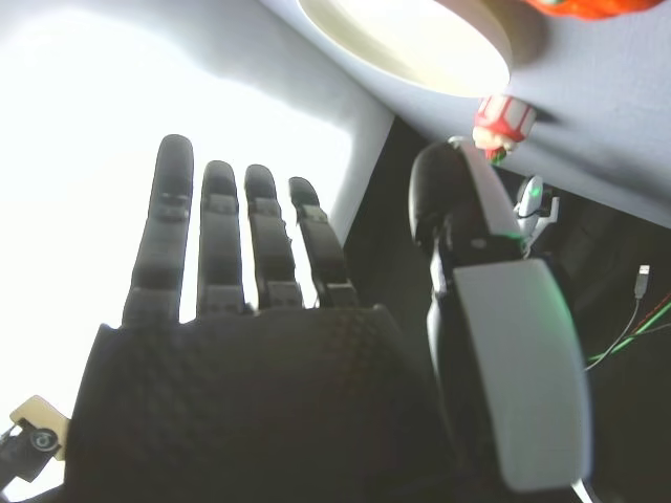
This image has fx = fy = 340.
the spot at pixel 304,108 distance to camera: 0.48 m
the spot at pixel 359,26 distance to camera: 0.28 m
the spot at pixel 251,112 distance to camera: 0.43 m
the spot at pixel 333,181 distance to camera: 0.58 m
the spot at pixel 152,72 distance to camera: 0.35 m
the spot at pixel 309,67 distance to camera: 0.45 m
